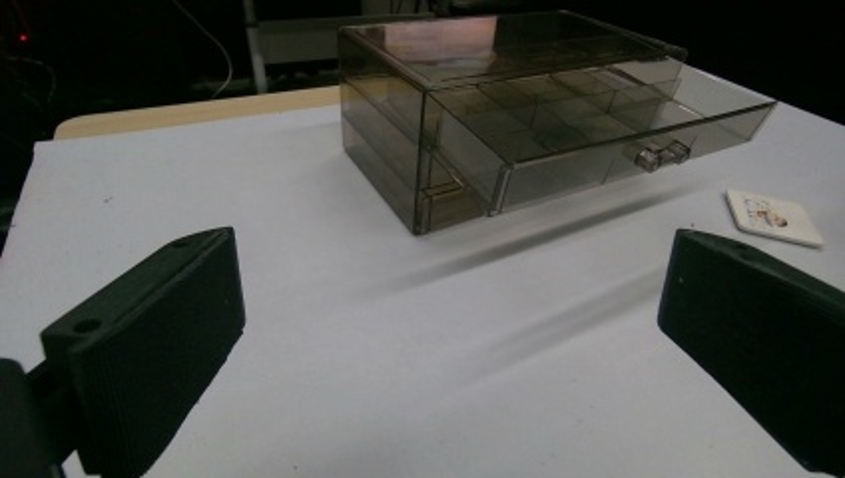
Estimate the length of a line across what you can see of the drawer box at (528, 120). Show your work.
True size ≈ 31.1 cm
Opposite edges: (341, 132), (775, 105)
Size in the image = √((775 - 341)² + (132 - 105)²) = 435 px
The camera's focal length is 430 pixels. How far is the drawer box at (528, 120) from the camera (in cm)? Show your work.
Distance from the camera = focal length · true size / size in the image = 430 · 31.1 / 435 = 30.7 cm
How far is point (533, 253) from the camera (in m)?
0.300
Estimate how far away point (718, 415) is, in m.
0.217
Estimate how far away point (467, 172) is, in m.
0.229
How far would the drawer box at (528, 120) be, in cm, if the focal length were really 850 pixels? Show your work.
Distance from the camera = focal length · true size / size in the image = 850 · 31.1 / 435 = 60.8 cm
